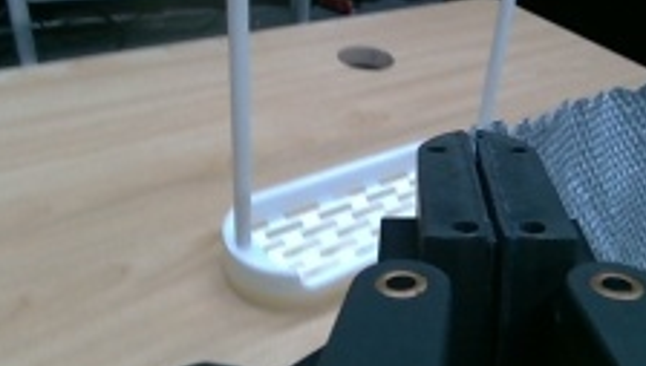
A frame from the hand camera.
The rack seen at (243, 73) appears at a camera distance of 26 centimeters.
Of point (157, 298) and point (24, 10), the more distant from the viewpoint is point (24, 10).
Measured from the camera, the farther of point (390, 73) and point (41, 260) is point (390, 73).
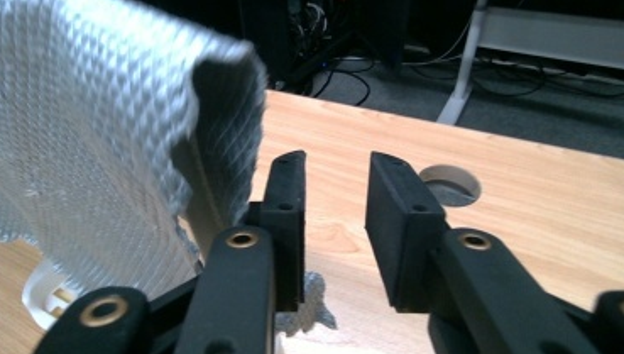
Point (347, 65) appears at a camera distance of 186 centimeters.
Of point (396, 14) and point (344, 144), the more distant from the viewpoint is point (396, 14).
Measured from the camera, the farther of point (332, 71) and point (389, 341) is point (332, 71).
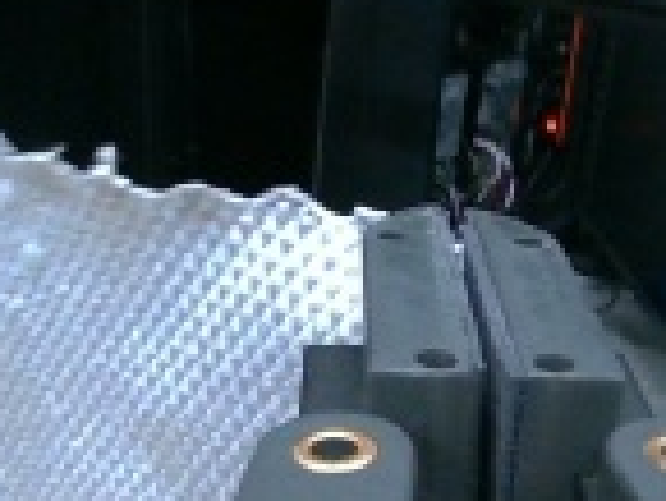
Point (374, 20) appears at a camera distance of 164 centimeters.
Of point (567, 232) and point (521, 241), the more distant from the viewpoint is point (567, 232).
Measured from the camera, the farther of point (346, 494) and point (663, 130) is point (663, 130).
